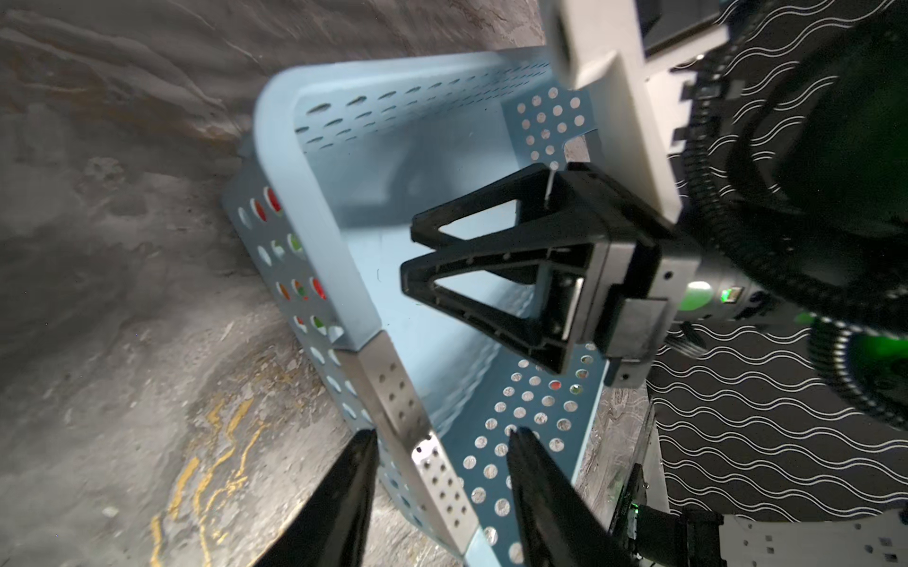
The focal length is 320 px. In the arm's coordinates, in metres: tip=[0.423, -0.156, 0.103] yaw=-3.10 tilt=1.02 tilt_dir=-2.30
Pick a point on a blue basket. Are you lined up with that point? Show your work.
Blue basket: pixel (455, 134)
Spot straight below the gripper: (431, 444)
Offset right in the image ≈ 0.101 m
Offset up in the image ≈ 0.180 m
Image right, in the arm's axes = (cos(yaw), sin(yaw)) = (cos(-3.10), sin(-3.10)) = (-0.999, -0.042)
Image up, in the arm's axes = (-sin(yaw), cos(yaw)) = (0.042, -0.999)
Move = offset right * image right + offset up * image up = 0.101 * (-0.999, -0.042) + 0.180 * (0.042, -0.999) = (-0.093, -0.184) m
Target = tip + move = (0.423, -0.156) + (-0.093, -0.184) = (0.330, -0.340) m
Distance to move = sqrt((-0.093)^2 + (-0.184)^2) = 0.206 m
Lined up (within 0.02 m)? 0.206 >= 0.02, so no
